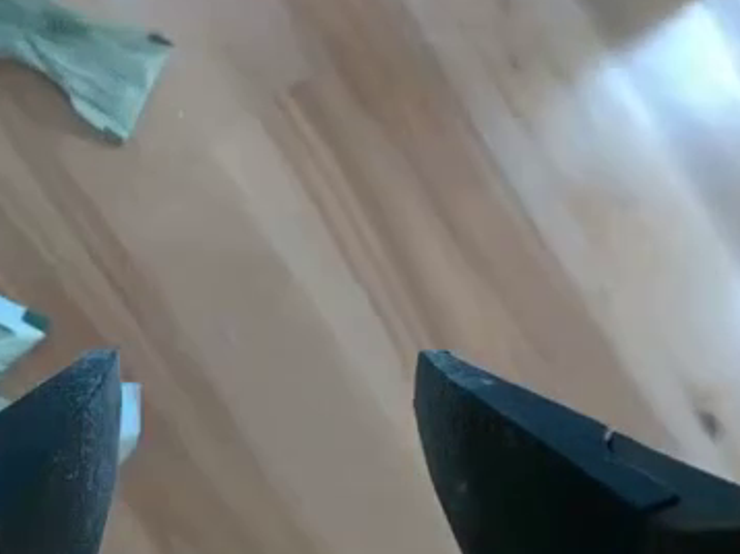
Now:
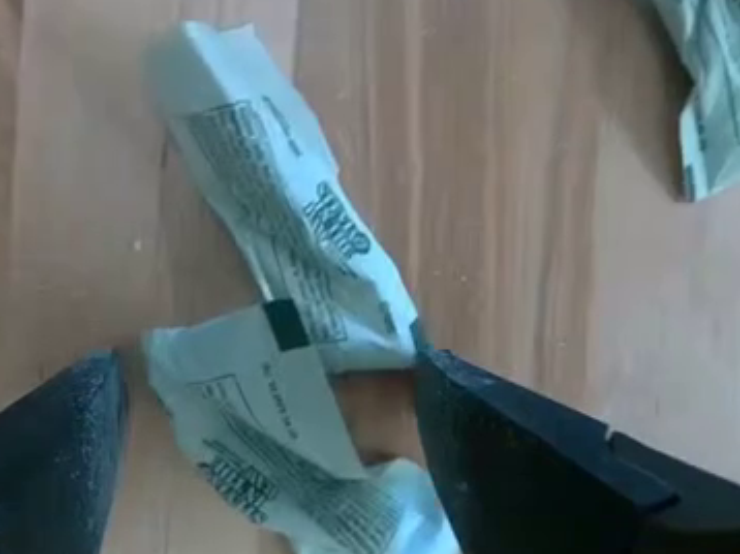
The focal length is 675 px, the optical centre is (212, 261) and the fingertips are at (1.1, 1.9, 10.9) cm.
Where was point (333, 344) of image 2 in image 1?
out of view
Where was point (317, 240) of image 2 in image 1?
out of view
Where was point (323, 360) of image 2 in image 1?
out of view
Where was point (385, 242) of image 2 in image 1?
out of view
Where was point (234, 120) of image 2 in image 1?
out of view
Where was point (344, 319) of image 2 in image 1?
out of view
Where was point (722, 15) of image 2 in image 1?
[49, 48]
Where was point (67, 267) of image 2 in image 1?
out of view
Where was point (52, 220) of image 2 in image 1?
out of view
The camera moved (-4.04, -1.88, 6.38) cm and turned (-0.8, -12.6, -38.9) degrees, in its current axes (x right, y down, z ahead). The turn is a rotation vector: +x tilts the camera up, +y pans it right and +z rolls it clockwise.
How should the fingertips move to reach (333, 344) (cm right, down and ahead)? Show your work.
Match in image 1: out of view, so can't triangulate
Estimated depth ~ 10.2 cm
Right of the camera = (x - centre x) * depth / focal length = (333 - 212) * 10.2 / 675 = 1.8 cm
Down from the camera = (y - centre y) * depth / focal length = (344 - 261) * 10.2 / 675 = 1.3 cm
Offset = (right, down, depth) - fingertips = (1.8, 1.3, 10.2) - (1.1, 1.9, 10.9) = (0.7, -0.6, -0.7) cm
Between the fingers? yes
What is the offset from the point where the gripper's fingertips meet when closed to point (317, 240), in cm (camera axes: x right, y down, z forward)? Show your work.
Match in image 1: out of view, so can't triangulate
Estimated depth ~ 9.6 cm
Right of the camera = (x - centre x) * depth / focal length = (317 - 212) * 9.6 / 675 = 1.5 cm
Down from the camera = (y - centre y) * depth / focal length = (240 - 261) * 9.6 / 675 = -0.3 cm
Offset = (right, down, depth) - fingertips = (1.5, -0.3, 9.6) - (1.1, 1.9, 10.9) = (0.4, -2.2, -1.3) cm
Between the fingers? no
